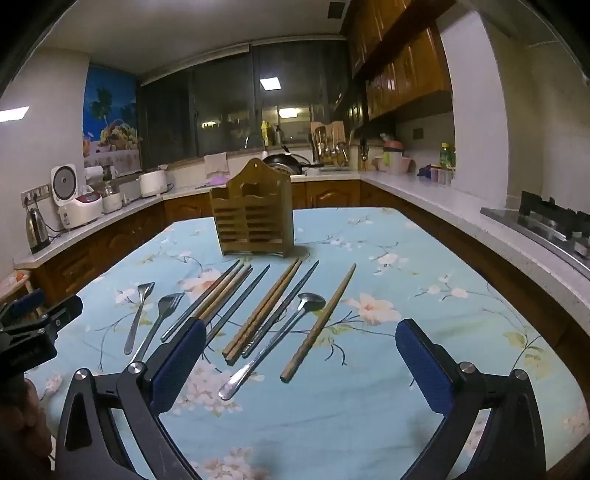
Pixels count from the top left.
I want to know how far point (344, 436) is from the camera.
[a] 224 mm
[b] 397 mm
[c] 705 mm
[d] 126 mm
[d] 126 mm
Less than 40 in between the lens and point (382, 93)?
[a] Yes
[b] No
[b] No
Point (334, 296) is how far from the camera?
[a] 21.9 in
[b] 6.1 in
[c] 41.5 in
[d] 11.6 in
[d] 11.6 in
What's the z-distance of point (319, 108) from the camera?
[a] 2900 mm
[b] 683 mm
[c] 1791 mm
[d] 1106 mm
[c] 1791 mm
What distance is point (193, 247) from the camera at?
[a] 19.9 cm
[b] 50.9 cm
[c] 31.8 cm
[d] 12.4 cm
[b] 50.9 cm
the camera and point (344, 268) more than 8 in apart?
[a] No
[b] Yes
[b] Yes
